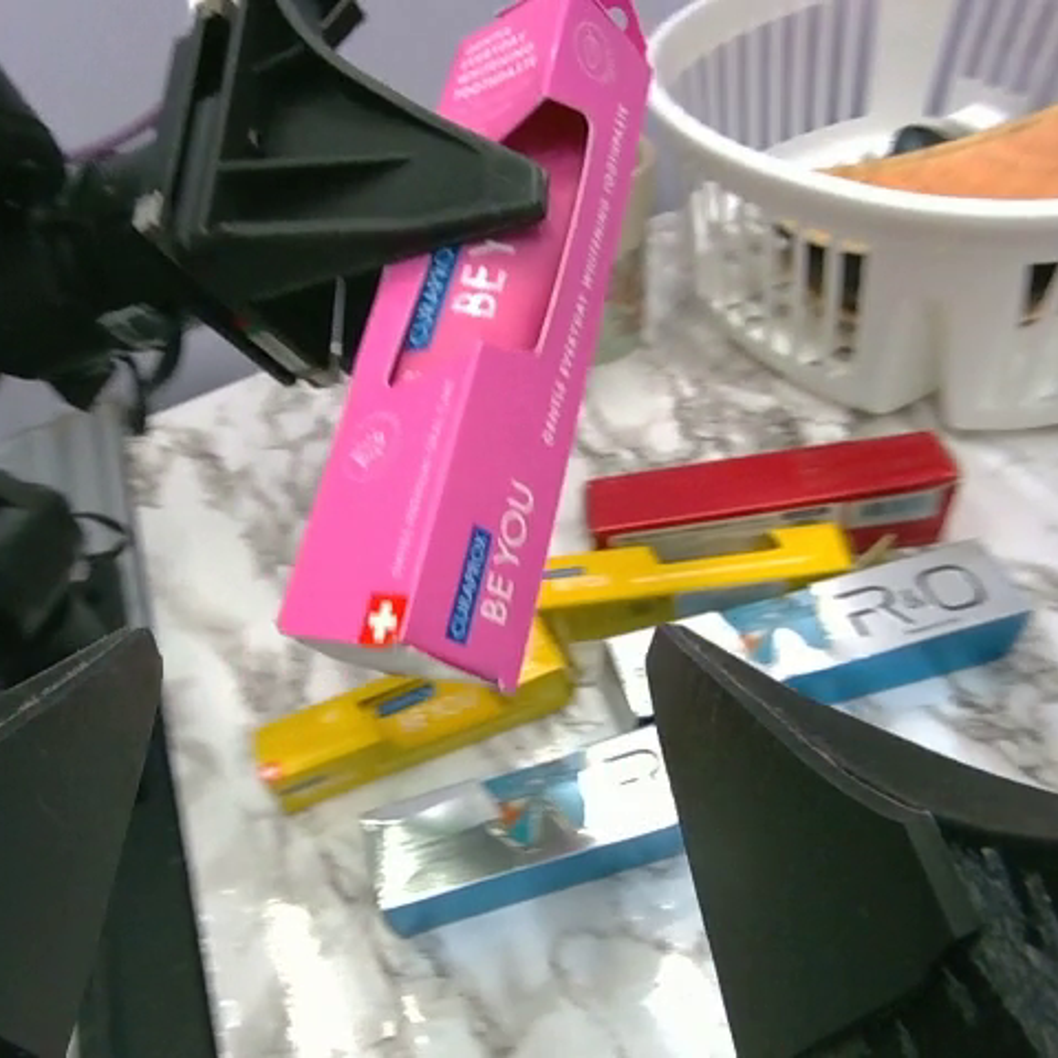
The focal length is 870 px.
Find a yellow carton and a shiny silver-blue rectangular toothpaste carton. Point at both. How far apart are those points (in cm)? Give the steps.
Yellow carton: at (331, 748), depth ≈ 42.1 cm
Shiny silver-blue rectangular toothpaste carton: at (463, 849), depth ≈ 36.7 cm
Offset across the image ≈ 6.9 cm
Depth offset = 42.1 − 36.7 = 5.4 cm
Distance = √(offset across the image² + depth offset²) = √(6.9² + 5.4²) = 8.8 cm
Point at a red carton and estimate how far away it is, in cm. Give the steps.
Location: (884, 486)
Edges: (593, 535), (956, 483)
Size in pixels = √((956 − 593)² + (535 − 483)²) = 367 px
Real size ≈ 18.3 cm
Depth = focal length × real size ÷ size in pixels = 870 × 18.3 ÷ 367 = 43.4 cm
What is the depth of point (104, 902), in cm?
12.6
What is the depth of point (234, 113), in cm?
21.5
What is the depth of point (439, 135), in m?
0.198
